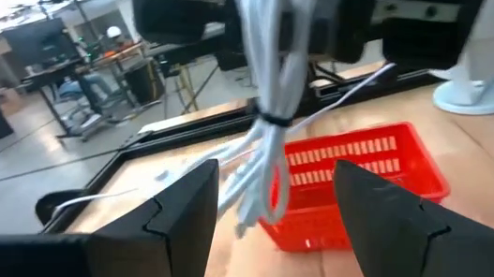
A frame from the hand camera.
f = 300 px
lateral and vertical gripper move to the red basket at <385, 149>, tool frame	right: 16.8cm / down: 11.8cm
